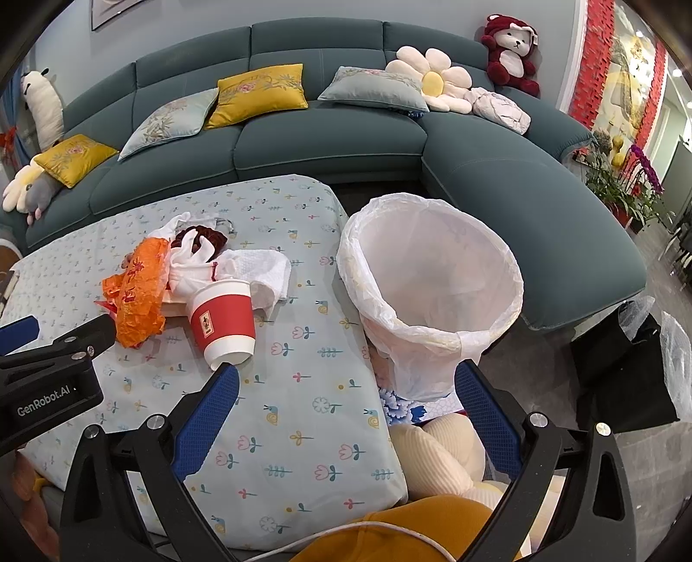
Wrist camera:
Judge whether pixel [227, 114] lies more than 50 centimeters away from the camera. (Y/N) Y
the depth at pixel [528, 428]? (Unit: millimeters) 60 millimeters
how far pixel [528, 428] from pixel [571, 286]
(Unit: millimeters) 572 millimeters
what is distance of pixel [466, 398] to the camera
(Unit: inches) 3.7 inches
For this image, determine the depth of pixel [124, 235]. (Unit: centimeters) 39.6 centimeters
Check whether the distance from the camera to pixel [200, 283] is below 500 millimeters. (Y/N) Y
